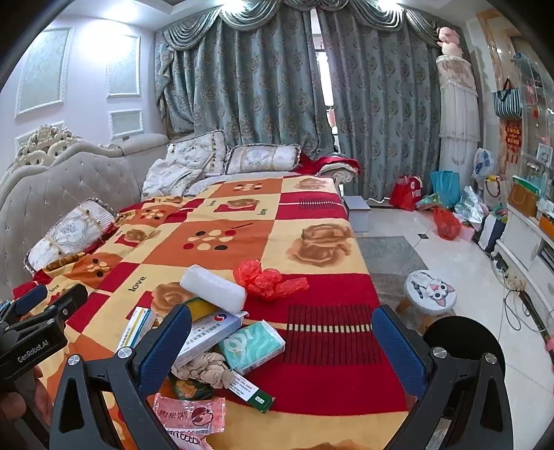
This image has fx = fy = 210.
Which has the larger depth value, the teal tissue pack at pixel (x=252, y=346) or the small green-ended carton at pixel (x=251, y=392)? teal tissue pack
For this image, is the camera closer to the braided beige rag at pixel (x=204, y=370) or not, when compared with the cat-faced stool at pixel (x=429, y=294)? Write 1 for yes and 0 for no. 1
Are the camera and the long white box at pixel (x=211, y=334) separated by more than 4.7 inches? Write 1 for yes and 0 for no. 1
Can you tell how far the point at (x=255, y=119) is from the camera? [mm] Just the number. 1746
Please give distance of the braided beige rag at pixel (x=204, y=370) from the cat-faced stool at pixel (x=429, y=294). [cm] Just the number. 87
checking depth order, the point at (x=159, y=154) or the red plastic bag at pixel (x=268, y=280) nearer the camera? red plastic bag at pixel (x=268, y=280)
